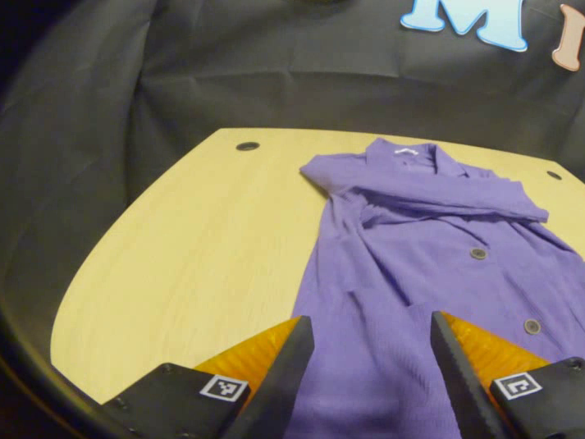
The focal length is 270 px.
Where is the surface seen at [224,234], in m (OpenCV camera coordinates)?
(-0.099, 0.024, 0.367)

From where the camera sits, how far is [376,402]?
16.3 centimetres

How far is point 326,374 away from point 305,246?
0.604 feet

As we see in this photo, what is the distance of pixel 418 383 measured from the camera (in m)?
0.164

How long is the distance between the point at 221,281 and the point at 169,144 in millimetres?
896

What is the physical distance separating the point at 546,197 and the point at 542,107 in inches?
17.75

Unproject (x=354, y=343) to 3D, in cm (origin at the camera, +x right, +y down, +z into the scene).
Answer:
(4.9, 13.3, 21.7)

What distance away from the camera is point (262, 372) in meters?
0.092

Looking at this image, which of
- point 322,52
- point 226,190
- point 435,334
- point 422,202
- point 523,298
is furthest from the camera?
point 322,52

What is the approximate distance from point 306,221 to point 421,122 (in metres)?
0.567

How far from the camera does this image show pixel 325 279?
280mm

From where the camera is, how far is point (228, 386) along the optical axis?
0.247 feet

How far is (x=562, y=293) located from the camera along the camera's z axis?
0.607 feet

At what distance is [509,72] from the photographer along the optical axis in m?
0.467

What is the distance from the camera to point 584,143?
1.530ft

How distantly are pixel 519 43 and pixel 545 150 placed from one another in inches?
18.80

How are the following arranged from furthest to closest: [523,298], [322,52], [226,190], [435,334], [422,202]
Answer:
1. [322,52]
2. [226,190]
3. [422,202]
4. [523,298]
5. [435,334]

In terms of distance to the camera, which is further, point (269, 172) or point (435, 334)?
point (269, 172)

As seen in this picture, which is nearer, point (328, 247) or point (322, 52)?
point (328, 247)

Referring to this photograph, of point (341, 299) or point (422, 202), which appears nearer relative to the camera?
point (341, 299)

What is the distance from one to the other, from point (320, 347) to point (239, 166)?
1.455 feet

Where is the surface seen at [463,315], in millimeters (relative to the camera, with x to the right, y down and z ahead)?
(166, 117, 211)

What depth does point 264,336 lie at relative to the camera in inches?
4.92
